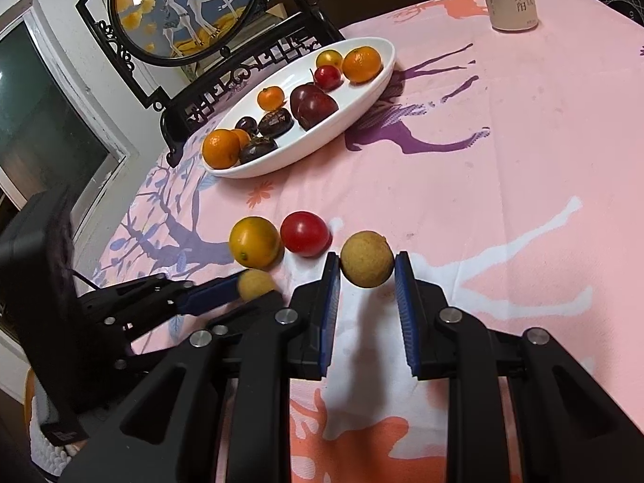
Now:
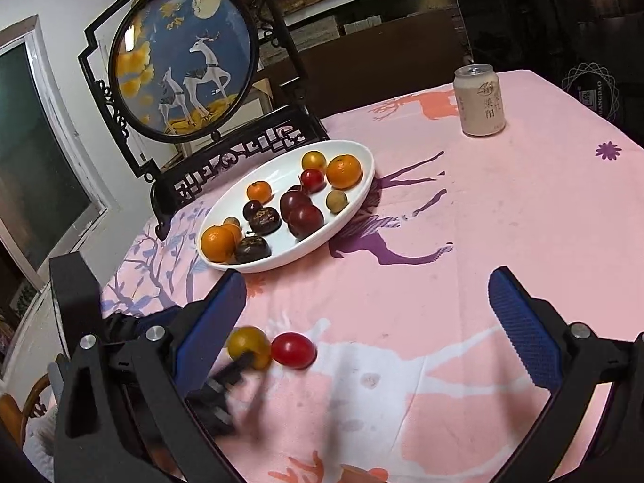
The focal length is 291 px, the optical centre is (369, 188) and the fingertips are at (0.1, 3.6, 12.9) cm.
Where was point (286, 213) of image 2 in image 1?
[296, 106]
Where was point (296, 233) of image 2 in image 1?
[307, 126]
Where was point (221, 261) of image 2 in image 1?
[224, 166]
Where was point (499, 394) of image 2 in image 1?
[554, 316]
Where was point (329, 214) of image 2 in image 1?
[346, 107]
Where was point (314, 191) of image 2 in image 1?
[330, 89]
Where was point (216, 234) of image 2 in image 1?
[219, 137]
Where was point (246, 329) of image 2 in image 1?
[249, 222]
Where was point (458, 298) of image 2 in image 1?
[499, 189]
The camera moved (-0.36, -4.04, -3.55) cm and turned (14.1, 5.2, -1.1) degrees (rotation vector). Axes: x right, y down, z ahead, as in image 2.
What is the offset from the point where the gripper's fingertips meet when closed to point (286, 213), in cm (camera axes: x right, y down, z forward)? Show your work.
Same point in image 1: (296, 106)
Lens distortion: too large to triangulate
Estimated depth ≈ 31.4 cm
Right of the camera ≈ -9.2 cm
Down from the camera ≈ 2.8 cm
From the fingertips = (right, down, depth) - fingertips = (-9.2, 2.8, 31.4) - (0.1, 3.6, 12.9) = (-9.3, -0.8, 18.5) cm
If I closed now, would that point be between the fingertips? no
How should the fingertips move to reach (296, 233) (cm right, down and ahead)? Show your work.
Same point in image 1: (307, 126)
Lens distortion: too large to triangulate
Estimated depth ≈ 28.6 cm
Right of the camera ≈ -7.4 cm
Down from the camera ≈ 4.6 cm
From the fingertips = (right, down, depth) - fingertips = (-7.4, 4.6, 28.6) - (0.1, 3.6, 12.9) = (-7.5, 1.0, 15.7) cm
If I closed now, would that point be between the fingertips? no
